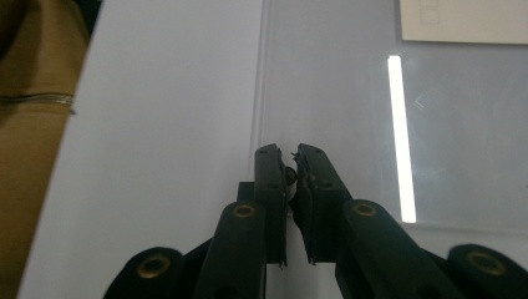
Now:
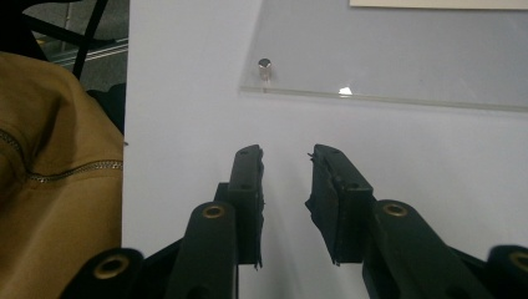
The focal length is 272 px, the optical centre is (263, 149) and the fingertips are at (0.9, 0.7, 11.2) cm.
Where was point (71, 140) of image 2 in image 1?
[32, 58]
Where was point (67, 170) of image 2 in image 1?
[22, 95]
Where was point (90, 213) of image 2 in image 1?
[33, 154]
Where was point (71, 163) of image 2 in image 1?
[27, 88]
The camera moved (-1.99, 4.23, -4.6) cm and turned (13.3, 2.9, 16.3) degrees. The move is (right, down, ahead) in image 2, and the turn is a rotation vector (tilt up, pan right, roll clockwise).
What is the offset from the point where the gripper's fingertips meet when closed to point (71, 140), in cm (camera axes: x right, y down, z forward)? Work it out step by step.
Match in image 1: (32, 58)
Lens distortion: small
Corrected for the turn = (32, 58) rotated by (-13.3, -2.9, -16.3) degrees = (5, 192)
Parallax in x = 5 - 71 = -66 px
Pixels from centre = 5 - 263 = -258 px
Depth = (focal length * move right - pixels from centre * move ahead) / parallax = (272 * (-1.99) - (-258) * (-4.6)) / (-66) = (-541.28 - 1186.8) / (-66) = -1728.08 / (-66) = 26.2 cm
Right of the camera ~ -18.7 cm
Down from the camera ~ -0.9 cm
From the fingertips = (right, down, depth) - fingertips = (-18.7, -0.9, 26.2) - (0.9, 0.7, 11.2) = (-19.6, -1.6, 15.0) cm
Between the fingers? no
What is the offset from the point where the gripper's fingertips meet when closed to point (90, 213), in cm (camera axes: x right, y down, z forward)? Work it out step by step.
Match in image 1: (33, 154)
Lens distortion: small
Corrected for the turn = (33, 154) rotated by (-13.3, -2.9, -16.3) degrees = (14, 295)
Parallax in y = 295 - 213 = 82 px
Pixels from centre = 295 - 149 = 146 px
Depth = (focal length * move down - pixels from centre * move ahead) / parallax = (272 * 4.23 - 146 * (-4.6)) / 82 = (1150.56 - (-671.6)) / 82 = 1822.16 / 82 = 22.2 cm
Right of the camera ~ -14.3 cm
Down from the camera ~ 5.3 cm
From the fingertips = (right, down, depth) - fingertips = (-14.3, 5.3, 22.2) - (0.9, 0.7, 11.2) = (-15.2, 4.6, 11.0) cm
Between the fingers? no
